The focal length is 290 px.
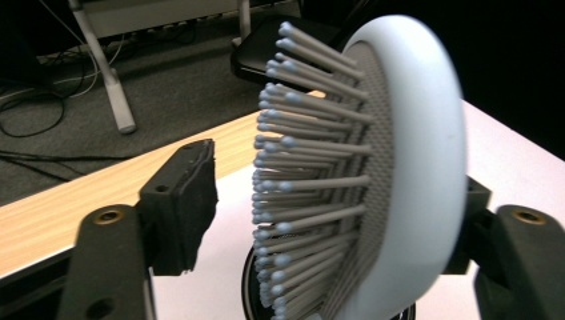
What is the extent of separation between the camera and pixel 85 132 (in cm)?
123.0

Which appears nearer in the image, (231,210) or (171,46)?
(231,210)

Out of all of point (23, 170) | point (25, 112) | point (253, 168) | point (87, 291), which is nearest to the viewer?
point (87, 291)

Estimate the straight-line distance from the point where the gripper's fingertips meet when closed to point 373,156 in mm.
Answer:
57

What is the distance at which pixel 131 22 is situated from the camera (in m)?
1.306

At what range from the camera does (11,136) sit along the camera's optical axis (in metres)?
1.204

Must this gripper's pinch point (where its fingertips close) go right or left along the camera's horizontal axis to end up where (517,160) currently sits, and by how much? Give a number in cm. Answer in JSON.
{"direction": "right", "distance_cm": 27.1}

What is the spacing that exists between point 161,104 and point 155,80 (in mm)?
205

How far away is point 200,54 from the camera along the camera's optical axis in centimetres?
164.9

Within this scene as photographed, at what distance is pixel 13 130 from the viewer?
1229mm

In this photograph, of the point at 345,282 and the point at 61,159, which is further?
the point at 61,159

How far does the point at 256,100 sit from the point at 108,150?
2.202 feet

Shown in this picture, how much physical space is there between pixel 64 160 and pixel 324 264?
4.522ft

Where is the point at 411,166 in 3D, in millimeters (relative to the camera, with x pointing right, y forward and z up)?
(20, 46, -1)

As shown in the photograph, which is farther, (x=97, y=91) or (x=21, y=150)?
(x=97, y=91)

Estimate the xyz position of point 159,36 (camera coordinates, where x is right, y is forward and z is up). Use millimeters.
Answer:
(-755, 1761, 756)

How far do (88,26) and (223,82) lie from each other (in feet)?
1.972

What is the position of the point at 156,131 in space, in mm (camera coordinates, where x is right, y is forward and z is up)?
(-545, 1248, 125)

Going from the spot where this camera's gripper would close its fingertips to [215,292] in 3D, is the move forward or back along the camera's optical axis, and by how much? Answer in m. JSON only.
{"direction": "forward", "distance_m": 0.127}

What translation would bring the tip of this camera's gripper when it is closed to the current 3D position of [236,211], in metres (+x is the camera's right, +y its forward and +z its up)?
(-0.056, 0.178, -0.049)

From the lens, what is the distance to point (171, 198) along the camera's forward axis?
0.075 meters

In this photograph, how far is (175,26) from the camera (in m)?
1.844

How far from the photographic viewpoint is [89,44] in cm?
123.3

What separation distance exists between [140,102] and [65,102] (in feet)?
1.136

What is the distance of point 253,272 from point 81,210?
25.1 cm

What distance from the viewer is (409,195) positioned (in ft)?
0.152

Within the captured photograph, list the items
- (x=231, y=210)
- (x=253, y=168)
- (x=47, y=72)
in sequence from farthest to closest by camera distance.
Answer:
(x=47, y=72), (x=253, y=168), (x=231, y=210)
